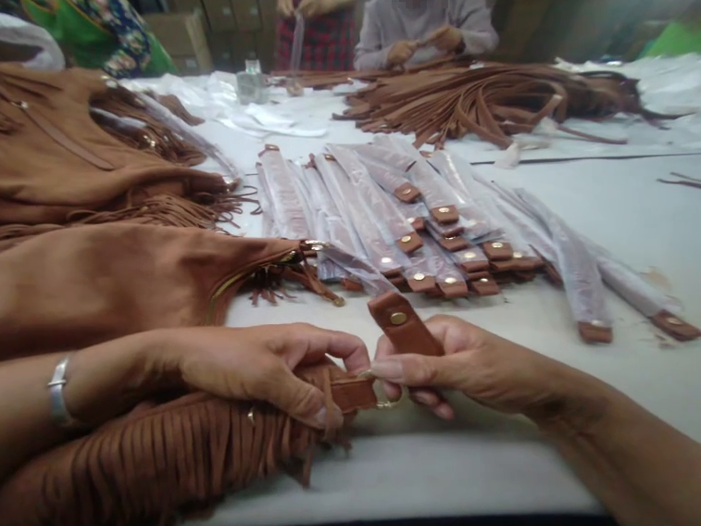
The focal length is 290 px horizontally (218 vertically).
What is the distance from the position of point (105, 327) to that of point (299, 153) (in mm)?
570

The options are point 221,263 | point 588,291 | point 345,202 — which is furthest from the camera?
point 345,202

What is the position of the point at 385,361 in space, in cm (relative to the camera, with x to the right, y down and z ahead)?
(2.0, 7.9, 17.5)

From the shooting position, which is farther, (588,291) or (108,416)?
(588,291)

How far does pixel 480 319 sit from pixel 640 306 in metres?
0.165

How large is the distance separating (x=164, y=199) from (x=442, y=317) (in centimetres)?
34.9

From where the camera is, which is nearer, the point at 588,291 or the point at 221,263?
the point at 221,263

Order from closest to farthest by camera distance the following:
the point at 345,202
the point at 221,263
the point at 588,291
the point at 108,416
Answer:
the point at 108,416, the point at 221,263, the point at 588,291, the point at 345,202

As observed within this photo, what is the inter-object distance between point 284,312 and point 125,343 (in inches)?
6.07

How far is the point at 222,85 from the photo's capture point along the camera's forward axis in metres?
1.024

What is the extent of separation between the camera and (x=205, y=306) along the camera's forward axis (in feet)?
0.852

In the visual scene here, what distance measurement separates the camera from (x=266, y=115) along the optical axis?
787 mm

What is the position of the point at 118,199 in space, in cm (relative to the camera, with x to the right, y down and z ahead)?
(-26.7, -9.7, 31.4)

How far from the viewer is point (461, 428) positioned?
0.731ft

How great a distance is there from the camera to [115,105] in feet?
1.573

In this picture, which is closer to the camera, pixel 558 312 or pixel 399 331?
pixel 399 331

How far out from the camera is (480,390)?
16.4 centimetres

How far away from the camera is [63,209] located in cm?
27.5

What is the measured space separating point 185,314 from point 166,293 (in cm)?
3.2

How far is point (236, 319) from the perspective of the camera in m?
0.284

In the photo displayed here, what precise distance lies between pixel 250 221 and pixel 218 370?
327 millimetres

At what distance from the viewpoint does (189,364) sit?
0.498 feet

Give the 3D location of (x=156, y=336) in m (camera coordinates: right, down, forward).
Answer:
(-0.113, 0.057, 0.157)
